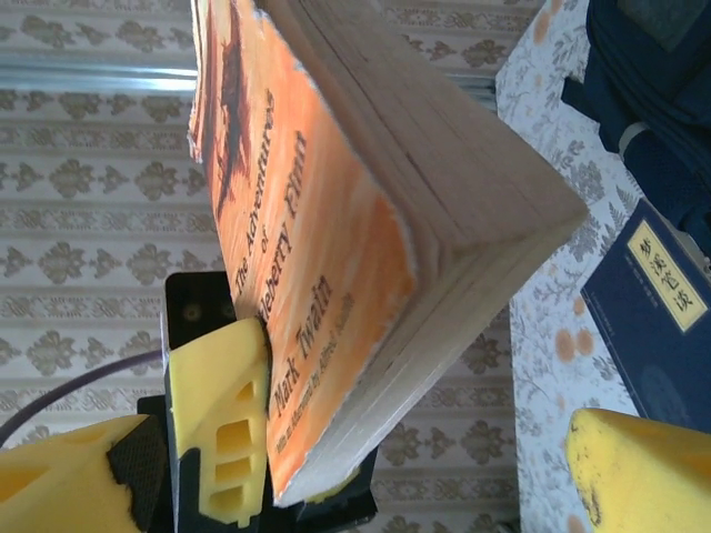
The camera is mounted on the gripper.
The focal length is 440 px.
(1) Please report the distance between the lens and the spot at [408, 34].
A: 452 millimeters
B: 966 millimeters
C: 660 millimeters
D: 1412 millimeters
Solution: C: 660 millimeters
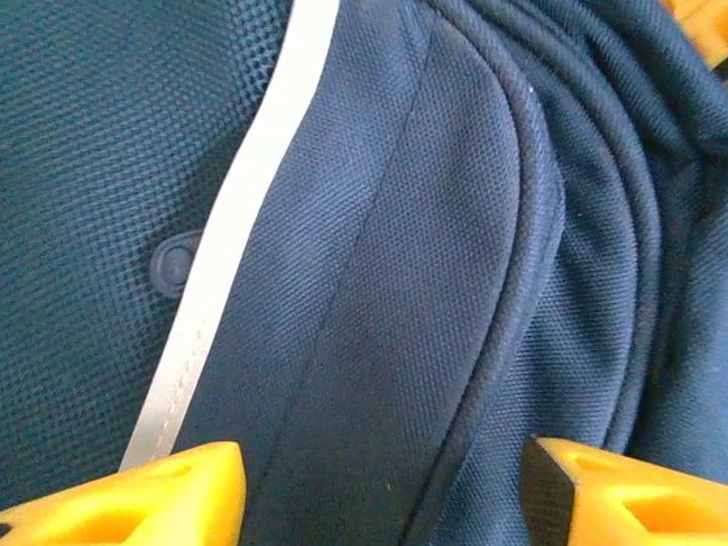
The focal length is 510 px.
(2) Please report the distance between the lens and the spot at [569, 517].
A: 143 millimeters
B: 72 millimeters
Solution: B: 72 millimeters
